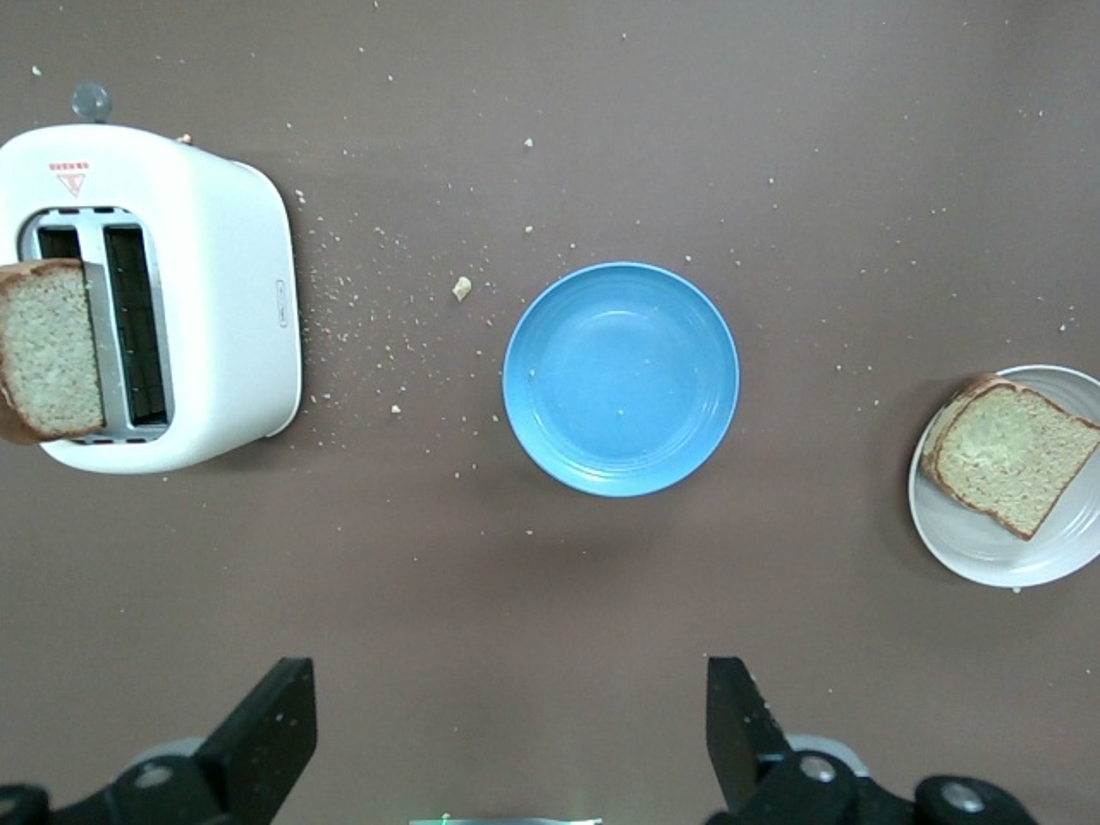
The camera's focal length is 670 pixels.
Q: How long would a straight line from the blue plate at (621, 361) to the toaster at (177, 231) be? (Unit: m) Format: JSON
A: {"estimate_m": 0.341}
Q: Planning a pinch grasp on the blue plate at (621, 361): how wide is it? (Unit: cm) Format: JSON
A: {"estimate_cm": 19.7}
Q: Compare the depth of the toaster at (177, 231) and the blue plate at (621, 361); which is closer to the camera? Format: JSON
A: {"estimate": "toaster"}
